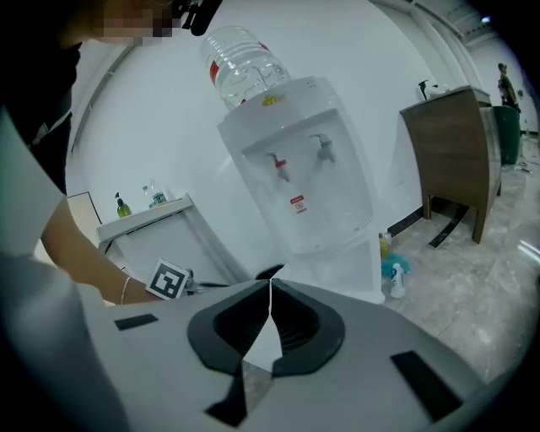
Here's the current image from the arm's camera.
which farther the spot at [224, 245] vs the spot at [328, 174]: the spot at [224, 245]
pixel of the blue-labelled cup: no blue-labelled cup in view
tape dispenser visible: no
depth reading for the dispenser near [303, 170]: 297 mm
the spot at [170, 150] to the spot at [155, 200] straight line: 297 mm
